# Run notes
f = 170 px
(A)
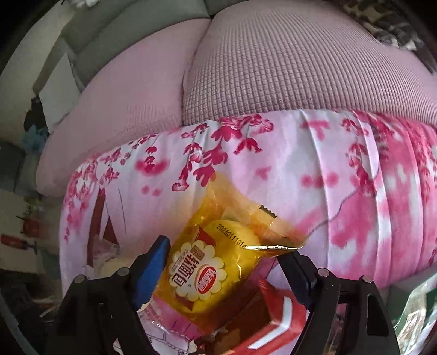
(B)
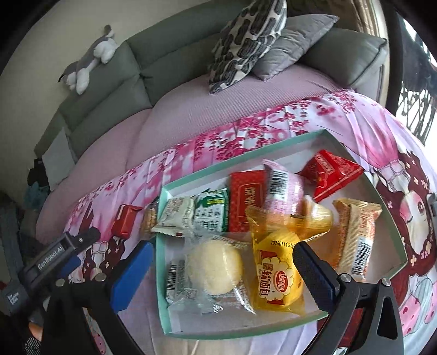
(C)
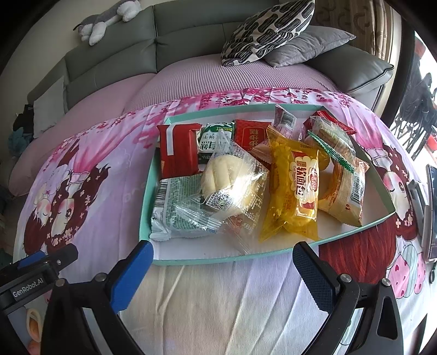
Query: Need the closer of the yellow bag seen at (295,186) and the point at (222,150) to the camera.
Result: the yellow bag seen at (295,186)
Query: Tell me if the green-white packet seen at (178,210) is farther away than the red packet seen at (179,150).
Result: no
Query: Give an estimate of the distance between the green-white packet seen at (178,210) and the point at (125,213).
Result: 103 millimetres
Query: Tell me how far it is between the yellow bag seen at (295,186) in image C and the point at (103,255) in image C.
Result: 232 millimetres
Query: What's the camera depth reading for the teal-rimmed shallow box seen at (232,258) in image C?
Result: 142 millimetres
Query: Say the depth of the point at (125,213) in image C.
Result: 197 millimetres
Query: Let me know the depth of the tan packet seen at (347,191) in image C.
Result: 137 millimetres
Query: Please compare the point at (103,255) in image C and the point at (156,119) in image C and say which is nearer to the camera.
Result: the point at (103,255) in image C
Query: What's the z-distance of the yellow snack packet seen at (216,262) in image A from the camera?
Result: 87 millimetres
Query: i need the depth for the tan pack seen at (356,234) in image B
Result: 120 millimetres
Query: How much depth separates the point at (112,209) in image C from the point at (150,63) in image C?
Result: 498 millimetres
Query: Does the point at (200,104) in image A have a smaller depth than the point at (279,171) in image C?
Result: no
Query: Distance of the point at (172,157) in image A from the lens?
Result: 161 millimetres
